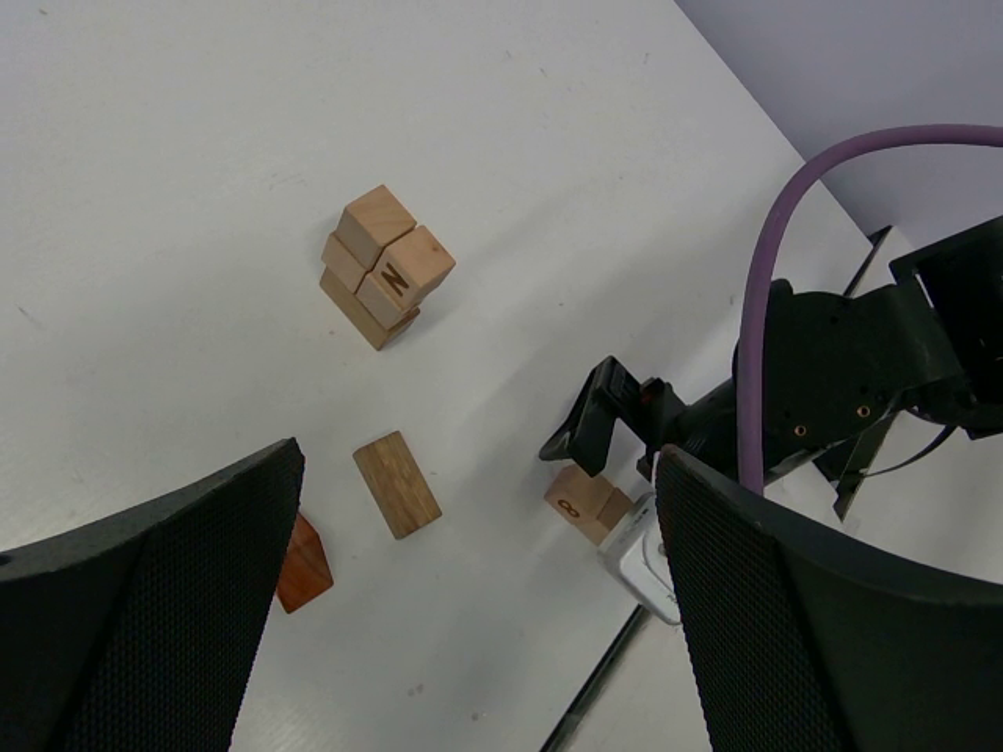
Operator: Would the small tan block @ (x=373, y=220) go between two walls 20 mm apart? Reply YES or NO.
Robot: NO
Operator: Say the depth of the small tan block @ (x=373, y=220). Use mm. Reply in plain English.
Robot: Roughly 335 mm.
